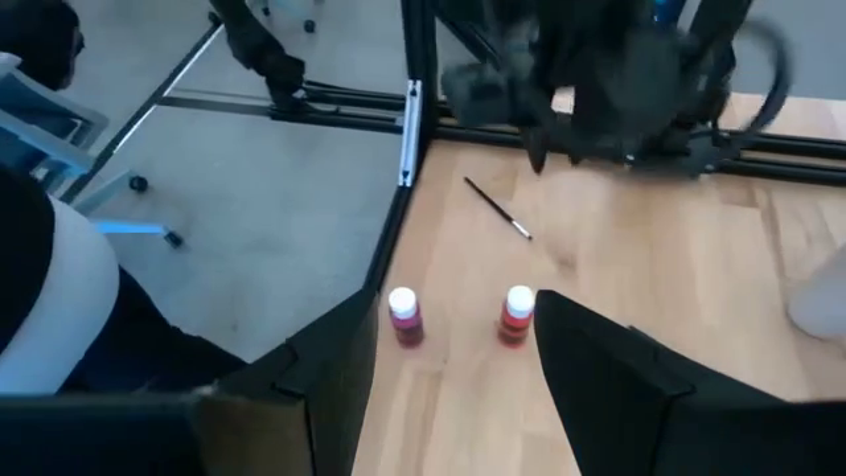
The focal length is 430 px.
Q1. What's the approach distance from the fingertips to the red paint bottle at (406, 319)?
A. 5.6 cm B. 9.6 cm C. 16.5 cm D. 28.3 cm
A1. D

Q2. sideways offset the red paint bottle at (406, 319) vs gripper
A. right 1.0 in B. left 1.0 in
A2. B

